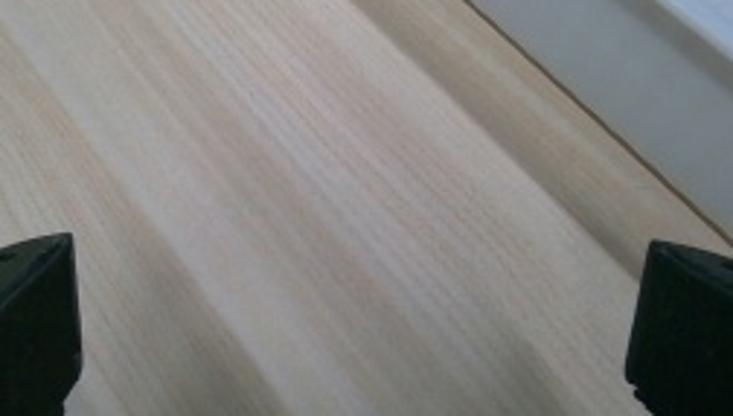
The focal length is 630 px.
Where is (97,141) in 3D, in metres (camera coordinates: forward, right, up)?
(0.133, -0.059, 0.015)

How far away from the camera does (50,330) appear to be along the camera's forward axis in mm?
76

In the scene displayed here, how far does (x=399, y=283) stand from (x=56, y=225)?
7.2cm

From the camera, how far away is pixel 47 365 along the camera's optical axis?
0.249 feet

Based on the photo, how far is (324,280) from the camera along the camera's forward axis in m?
0.125

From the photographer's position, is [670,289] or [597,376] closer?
[670,289]

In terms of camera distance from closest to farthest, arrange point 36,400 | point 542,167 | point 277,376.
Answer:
point 36,400 < point 277,376 < point 542,167

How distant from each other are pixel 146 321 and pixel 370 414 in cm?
4.6

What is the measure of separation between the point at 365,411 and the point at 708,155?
3.07 inches

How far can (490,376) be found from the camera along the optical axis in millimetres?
120

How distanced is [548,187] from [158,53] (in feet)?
0.299

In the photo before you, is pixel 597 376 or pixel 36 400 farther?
pixel 597 376

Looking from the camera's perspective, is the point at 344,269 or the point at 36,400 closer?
the point at 36,400

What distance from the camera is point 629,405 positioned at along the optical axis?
0.120 metres

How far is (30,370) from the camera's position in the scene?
0.234 ft

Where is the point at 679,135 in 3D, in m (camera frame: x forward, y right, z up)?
(0.125, 0.057, 0.013)

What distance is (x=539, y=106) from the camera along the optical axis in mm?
143

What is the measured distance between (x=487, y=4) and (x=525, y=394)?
8.4 cm

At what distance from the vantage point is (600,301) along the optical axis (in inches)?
5.01

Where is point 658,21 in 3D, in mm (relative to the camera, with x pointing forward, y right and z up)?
(111, 47, 31)

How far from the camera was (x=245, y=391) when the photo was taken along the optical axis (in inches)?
4.56

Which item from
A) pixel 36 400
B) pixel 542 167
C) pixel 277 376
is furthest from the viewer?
pixel 542 167

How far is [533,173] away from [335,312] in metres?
0.051
